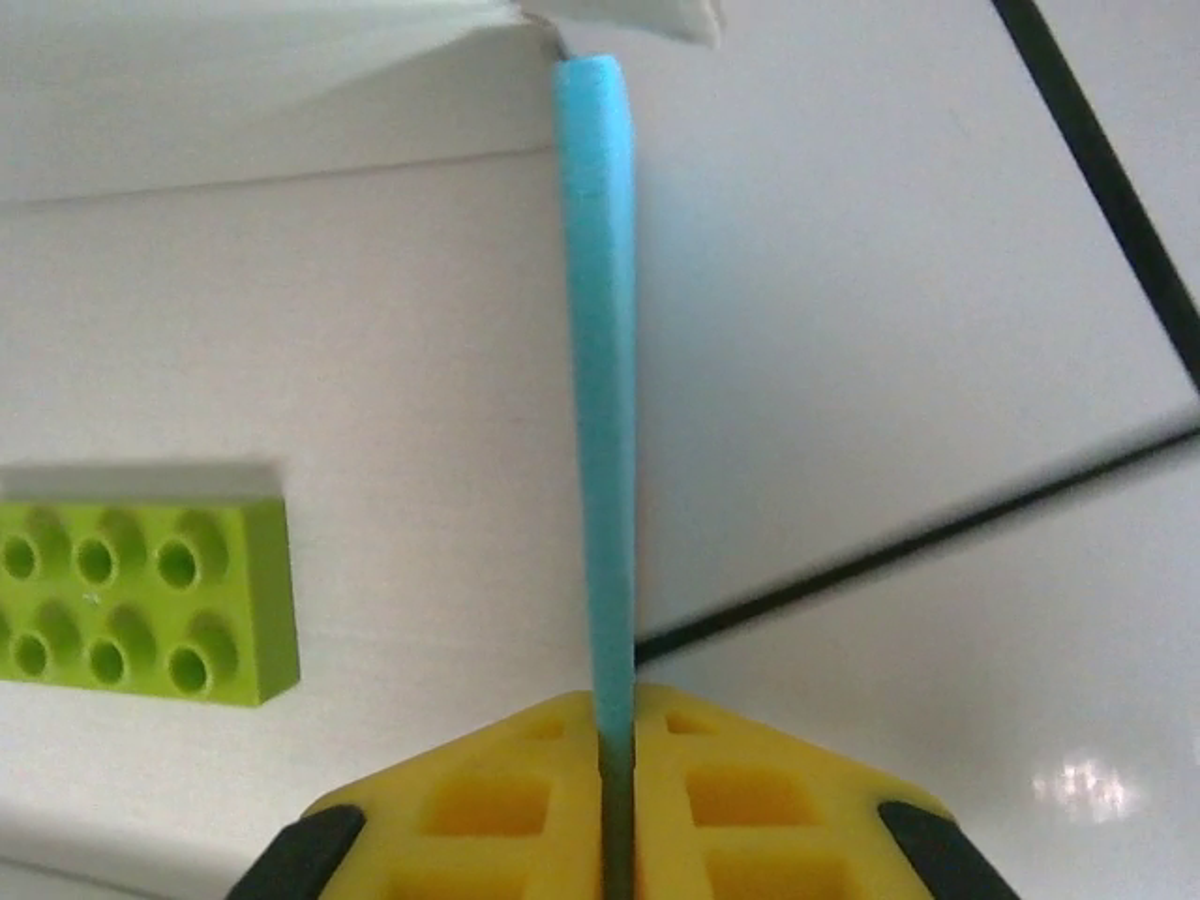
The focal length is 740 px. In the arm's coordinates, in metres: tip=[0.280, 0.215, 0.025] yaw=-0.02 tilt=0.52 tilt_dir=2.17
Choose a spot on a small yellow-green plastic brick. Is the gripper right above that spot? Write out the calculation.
Small yellow-green plastic brick: pixel (139, 599)
Going straight down, the gripper lands at: (647, 690)
Offset right in the picture ~ -0.080 m
Offset up in the picture ~ 0.011 m
Picture right, in the arm's axes = (cos(yaw), sin(yaw)) = (cos(-0.02), sin(-0.02)) = (1.000, -0.020)
Picture up, in the arm's axes = (-sin(yaw), cos(yaw)) = (0.020, 1.000)
Move = offset right * picture right + offset up * picture up = -0.080 * (1.000, -0.020) + 0.011 * (0.020, 1.000) = (-0.080, 0.013) m
New position = tip + move = (0.280, 0.215) + (-0.080, 0.013) = (0.200, 0.228) m
Length of the move = sqrt((-0.080)**2 + 0.013**2) = 0.081 m
Lined up (within 0.02 m)? 0.081 >= 0.02, so no
